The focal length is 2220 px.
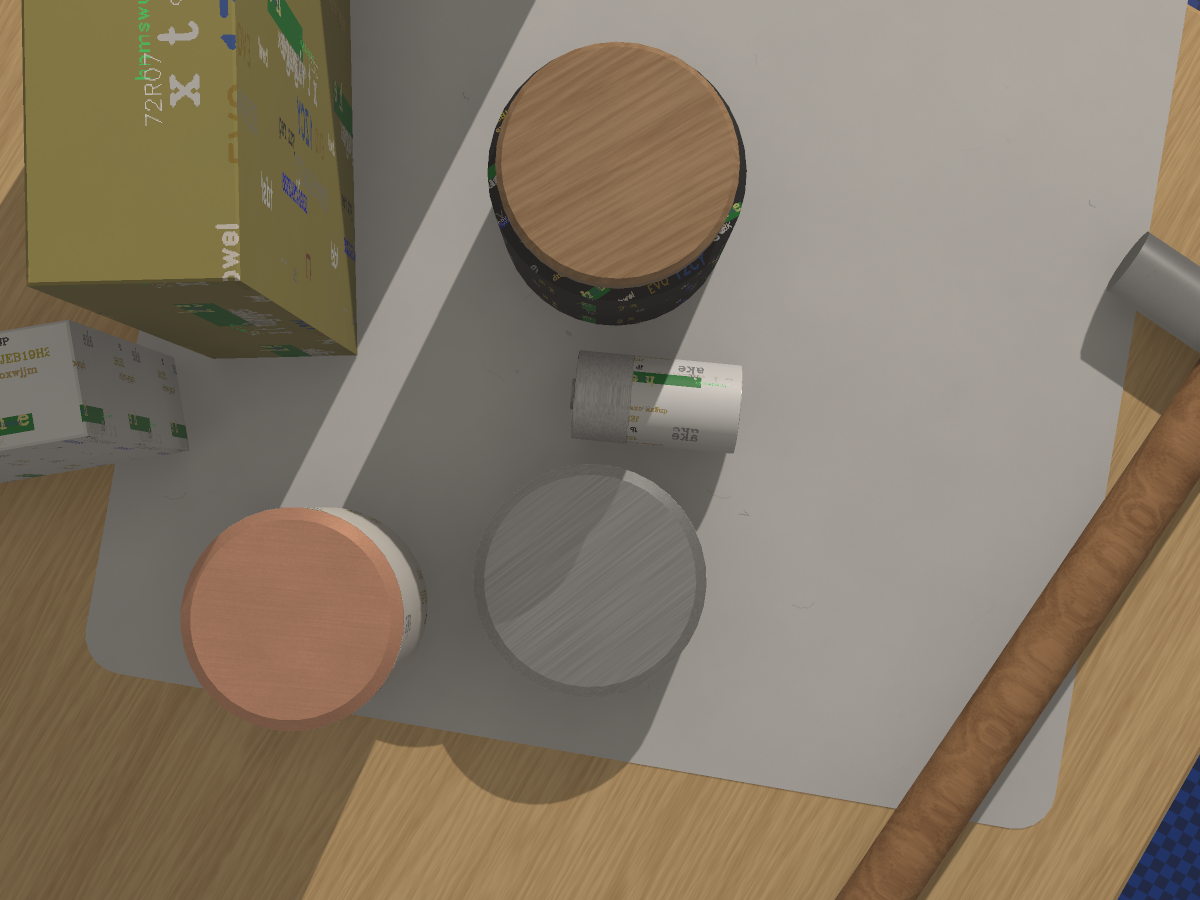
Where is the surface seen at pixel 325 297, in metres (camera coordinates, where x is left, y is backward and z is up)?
(0.092, -0.745, 0.051)

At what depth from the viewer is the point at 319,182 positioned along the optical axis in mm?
736

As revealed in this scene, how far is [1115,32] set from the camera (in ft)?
2.77

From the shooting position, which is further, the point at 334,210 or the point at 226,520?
the point at 226,520

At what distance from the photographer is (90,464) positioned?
819 mm

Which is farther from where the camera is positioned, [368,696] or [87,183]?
[368,696]

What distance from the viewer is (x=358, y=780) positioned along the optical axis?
2.746 ft

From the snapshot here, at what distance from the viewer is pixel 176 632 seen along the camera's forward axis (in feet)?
2.75

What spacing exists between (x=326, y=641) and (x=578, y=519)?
4.65 inches

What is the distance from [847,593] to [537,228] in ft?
0.69

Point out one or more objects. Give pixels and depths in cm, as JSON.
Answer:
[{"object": "can", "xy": [302, 615], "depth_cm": 72.8}]

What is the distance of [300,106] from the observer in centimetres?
69.2

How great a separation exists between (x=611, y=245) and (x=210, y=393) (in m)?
0.20

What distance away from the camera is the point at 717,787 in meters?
0.84

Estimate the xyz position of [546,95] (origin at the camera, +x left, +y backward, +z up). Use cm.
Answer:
(1.7, -71.8, 11.5)

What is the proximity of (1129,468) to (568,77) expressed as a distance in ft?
0.87

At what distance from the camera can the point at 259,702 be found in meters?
0.73

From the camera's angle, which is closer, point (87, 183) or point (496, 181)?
point (87, 183)
